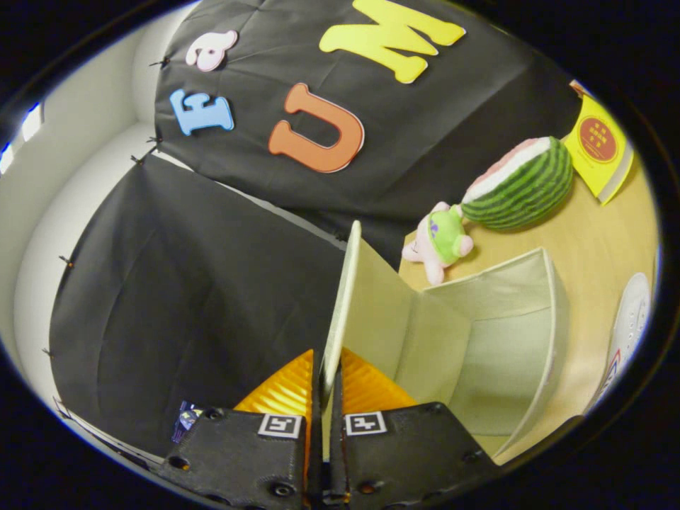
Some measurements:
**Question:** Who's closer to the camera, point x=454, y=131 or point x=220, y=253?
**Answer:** point x=454, y=131

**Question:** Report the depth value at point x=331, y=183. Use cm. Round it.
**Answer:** 74

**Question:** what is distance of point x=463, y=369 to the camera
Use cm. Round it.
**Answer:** 31

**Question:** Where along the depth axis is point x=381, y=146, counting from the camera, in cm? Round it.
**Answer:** 57

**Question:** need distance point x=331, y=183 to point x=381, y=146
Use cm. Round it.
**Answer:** 23

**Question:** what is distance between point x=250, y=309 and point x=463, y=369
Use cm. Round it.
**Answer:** 73

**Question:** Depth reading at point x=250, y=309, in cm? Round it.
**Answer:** 78

